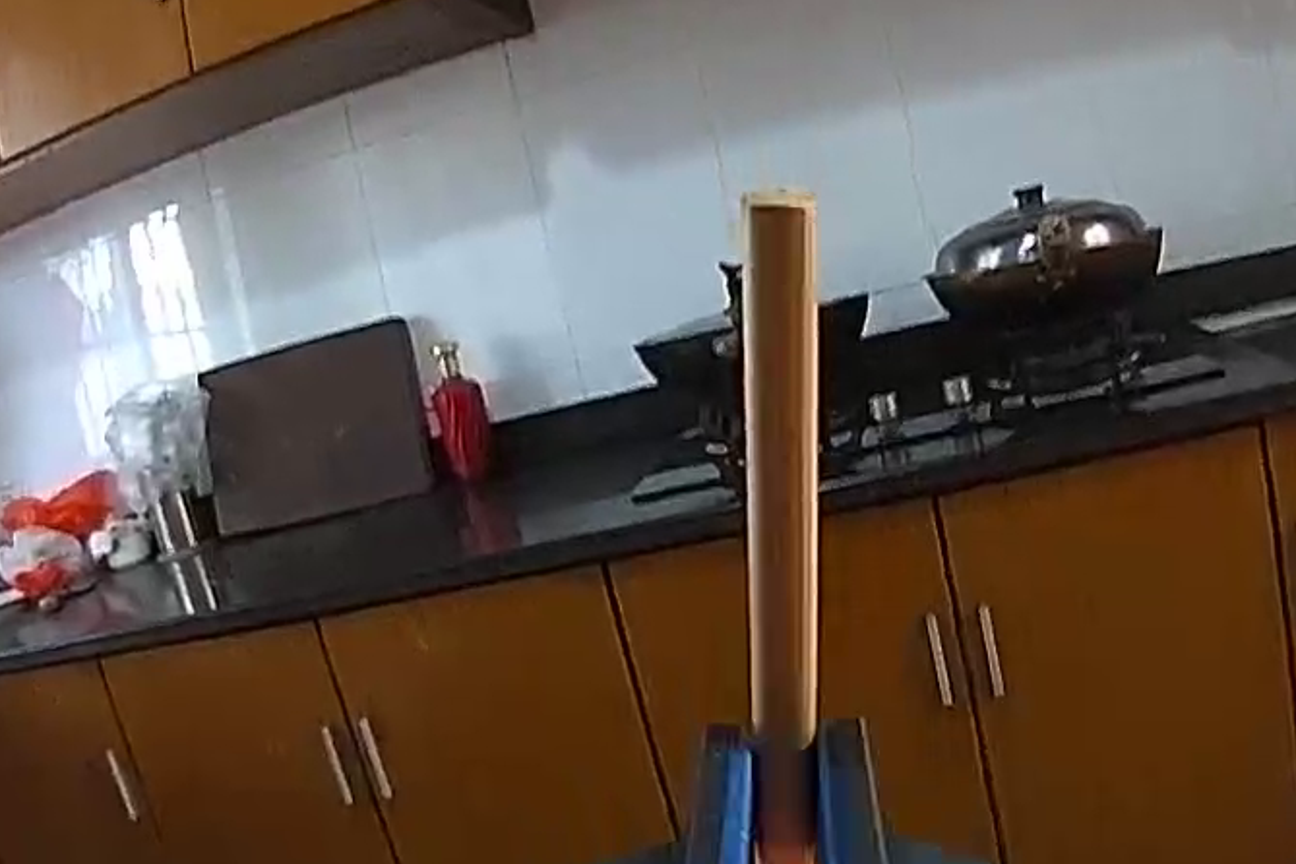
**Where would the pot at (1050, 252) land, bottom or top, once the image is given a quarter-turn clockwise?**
bottom

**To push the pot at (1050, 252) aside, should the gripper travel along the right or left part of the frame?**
right

